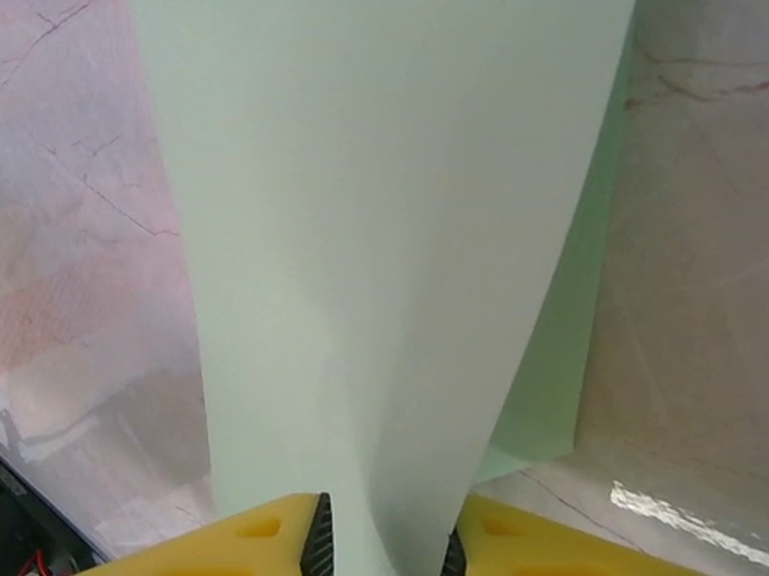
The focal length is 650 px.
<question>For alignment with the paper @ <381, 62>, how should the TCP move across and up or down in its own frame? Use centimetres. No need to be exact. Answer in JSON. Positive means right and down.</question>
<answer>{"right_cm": 0, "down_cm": -6}</answer>
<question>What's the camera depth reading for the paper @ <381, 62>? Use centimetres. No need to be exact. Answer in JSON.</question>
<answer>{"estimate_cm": 9}</answer>
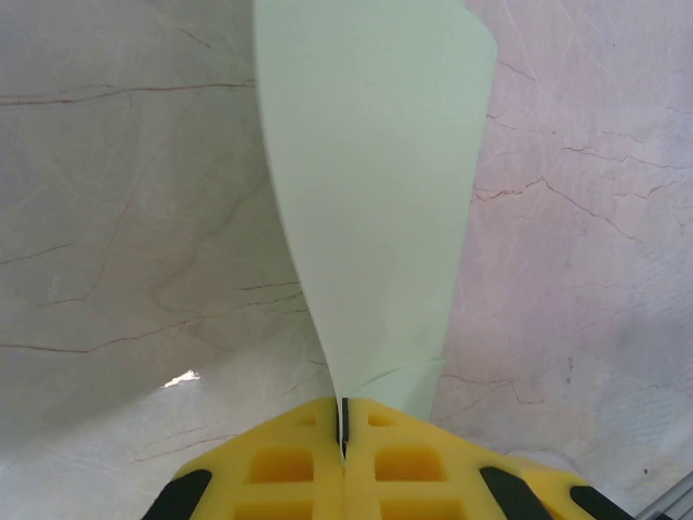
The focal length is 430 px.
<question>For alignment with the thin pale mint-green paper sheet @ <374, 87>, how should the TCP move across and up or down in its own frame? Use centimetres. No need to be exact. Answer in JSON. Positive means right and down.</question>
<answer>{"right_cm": 1, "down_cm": -6}</answer>
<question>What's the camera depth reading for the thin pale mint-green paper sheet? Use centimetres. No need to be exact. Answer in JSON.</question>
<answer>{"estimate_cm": 12}</answer>
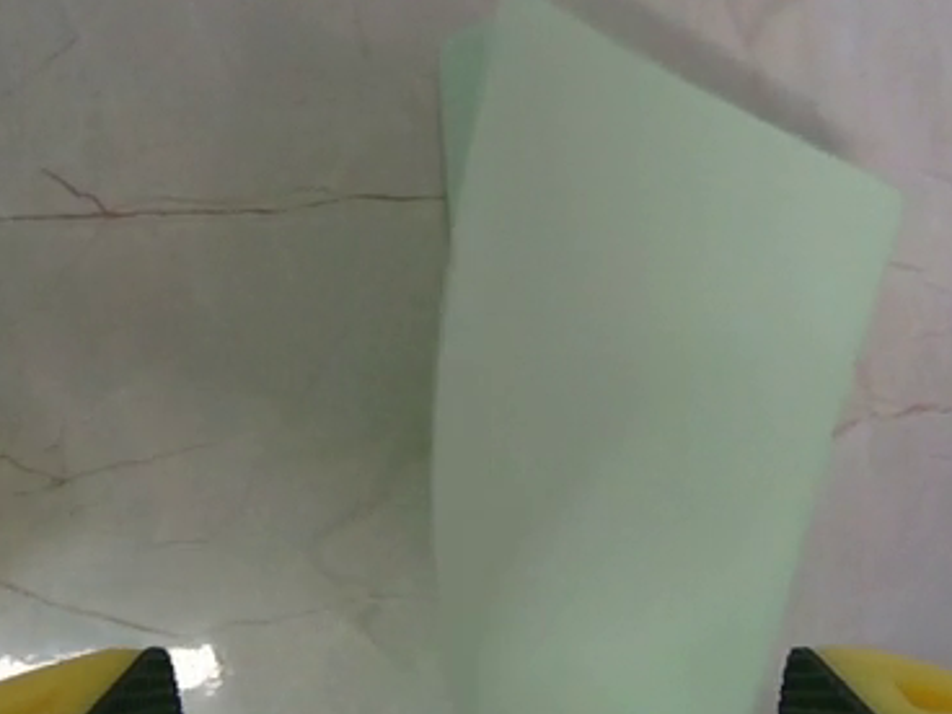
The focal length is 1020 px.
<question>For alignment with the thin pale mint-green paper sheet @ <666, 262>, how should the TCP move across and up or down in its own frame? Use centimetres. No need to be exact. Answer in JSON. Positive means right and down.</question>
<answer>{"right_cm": 3, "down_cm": -2}</answer>
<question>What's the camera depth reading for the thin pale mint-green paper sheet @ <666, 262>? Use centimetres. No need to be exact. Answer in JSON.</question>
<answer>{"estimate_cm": 15}</answer>
